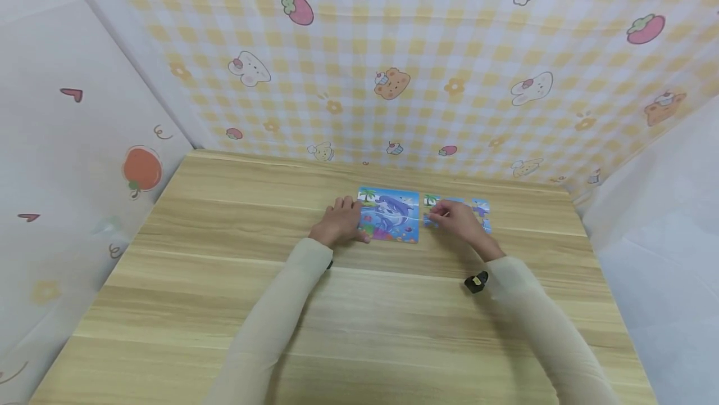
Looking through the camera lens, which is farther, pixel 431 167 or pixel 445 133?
pixel 431 167

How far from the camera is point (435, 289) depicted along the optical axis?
1.726 ft

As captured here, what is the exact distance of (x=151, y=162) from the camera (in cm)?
57.8

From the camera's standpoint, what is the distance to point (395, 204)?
624 millimetres

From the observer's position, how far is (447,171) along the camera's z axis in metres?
0.678

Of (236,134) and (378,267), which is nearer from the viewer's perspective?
(378,267)

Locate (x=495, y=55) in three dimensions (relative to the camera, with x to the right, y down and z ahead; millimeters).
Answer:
(214, -264, 423)

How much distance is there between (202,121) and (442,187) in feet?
1.962

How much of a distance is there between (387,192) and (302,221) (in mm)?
218

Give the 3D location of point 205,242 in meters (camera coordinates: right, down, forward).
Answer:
(-0.325, 0.090, 0.538)

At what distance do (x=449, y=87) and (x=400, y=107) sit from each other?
3.82 inches

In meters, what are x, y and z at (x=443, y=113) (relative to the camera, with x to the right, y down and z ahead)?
(0.163, -0.201, 0.534)

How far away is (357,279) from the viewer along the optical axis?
0.523 m

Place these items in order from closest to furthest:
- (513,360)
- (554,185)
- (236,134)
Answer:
(513,360) < (236,134) < (554,185)

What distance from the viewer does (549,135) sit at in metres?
0.557

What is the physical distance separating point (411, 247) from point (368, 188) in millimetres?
192

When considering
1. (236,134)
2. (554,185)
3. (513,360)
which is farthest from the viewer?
(554,185)

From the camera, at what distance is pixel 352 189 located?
2.111 feet

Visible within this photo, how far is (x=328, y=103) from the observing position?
526 mm

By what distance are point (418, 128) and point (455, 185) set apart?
0.663 ft

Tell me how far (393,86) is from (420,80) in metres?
0.049

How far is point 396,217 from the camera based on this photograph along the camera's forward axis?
60.2cm

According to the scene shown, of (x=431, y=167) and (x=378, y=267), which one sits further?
(x=431, y=167)
